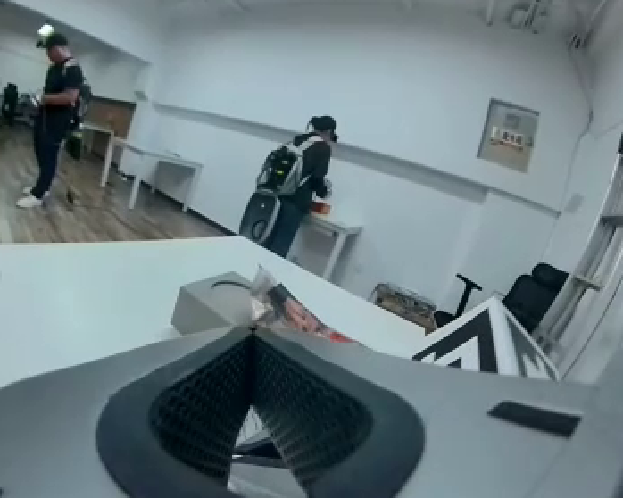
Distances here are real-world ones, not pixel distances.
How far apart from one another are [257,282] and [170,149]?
4.048 metres

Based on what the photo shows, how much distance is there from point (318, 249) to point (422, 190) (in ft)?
3.826

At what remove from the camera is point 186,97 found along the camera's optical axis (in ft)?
10.395

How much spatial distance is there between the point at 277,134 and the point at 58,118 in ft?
7.377

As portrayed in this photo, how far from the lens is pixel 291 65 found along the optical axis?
8.494ft

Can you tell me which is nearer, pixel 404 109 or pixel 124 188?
pixel 404 109

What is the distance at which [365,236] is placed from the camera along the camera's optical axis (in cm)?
268.3

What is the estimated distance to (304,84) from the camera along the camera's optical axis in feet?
8.469

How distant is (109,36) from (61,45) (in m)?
2.004

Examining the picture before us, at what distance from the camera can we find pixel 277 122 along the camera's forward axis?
9.034 ft

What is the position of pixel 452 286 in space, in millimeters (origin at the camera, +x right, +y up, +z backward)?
(1261, -359, -2422)

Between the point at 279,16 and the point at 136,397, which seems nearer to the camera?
the point at 136,397

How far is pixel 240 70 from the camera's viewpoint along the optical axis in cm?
282.4

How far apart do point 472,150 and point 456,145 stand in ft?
0.475

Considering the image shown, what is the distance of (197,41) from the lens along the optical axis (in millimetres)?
2995

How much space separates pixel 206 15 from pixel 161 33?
34.34 inches

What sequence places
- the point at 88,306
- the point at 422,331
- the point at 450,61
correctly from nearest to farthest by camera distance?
the point at 88,306 → the point at 422,331 → the point at 450,61

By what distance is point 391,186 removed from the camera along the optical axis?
8.292 ft

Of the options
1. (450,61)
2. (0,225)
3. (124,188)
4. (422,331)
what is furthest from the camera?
(124,188)

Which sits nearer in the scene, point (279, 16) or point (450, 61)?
point (450, 61)

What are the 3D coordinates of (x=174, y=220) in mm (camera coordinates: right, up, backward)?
(-1610, 301, -2904)

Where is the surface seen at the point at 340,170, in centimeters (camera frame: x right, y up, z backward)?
(30.4, 78.0, -267.7)

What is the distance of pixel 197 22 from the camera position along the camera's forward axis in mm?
2951
